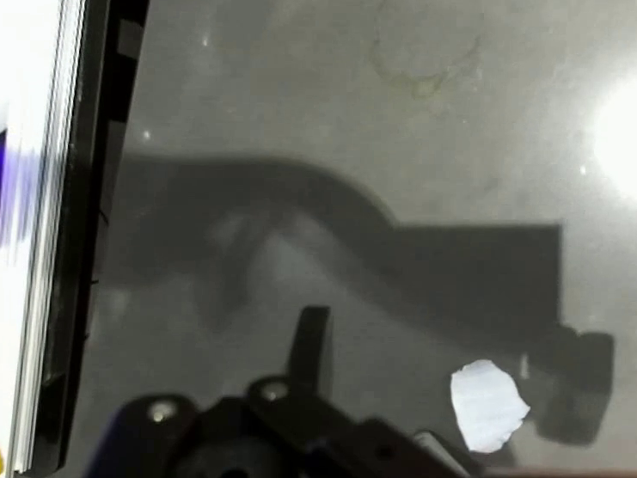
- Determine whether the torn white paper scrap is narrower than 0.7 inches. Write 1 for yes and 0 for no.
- 0
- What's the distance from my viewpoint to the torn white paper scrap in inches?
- 12 inches
